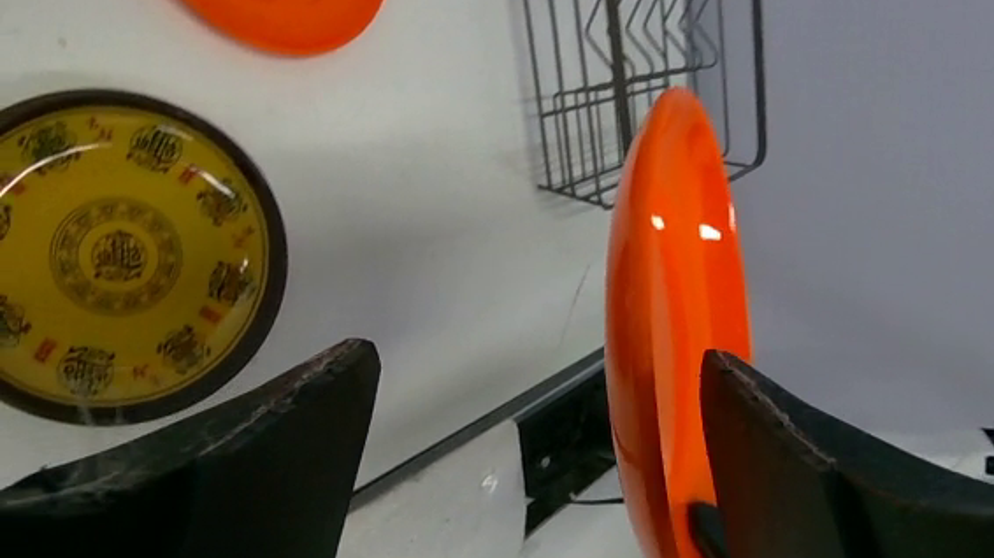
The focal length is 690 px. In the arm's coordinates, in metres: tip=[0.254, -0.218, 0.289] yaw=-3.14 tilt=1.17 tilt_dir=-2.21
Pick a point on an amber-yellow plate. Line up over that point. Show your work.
Amber-yellow plate: pixel (146, 258)
Where the gripper would land: (67, 296)
Offset right in the picture ≈ 0.033 m
Offset up in the picture ≈ 0.016 m
Picture right, in the arm's axes = (cos(yaw), sin(yaw)) = (cos(-3.14), sin(-3.14)) = (-1.000, -0.002)
Picture up, in the arm's axes = (-sin(yaw), cos(yaw)) = (0.002, -1.000)
Move = offset right × picture right + offset up × picture up = 0.033 × (-1.000, -0.002) + 0.016 × (0.002, -1.000) = (-0.033, -0.016) m
Target = tip + move = (0.254, -0.218) + (-0.033, -0.016) = (0.221, -0.234) m
Distance to move = √((-0.033)² + (-0.016)²) = 0.037 m
Lined up to begin with (within 0.02 m)? 0.037 ≥ 0.02, so no
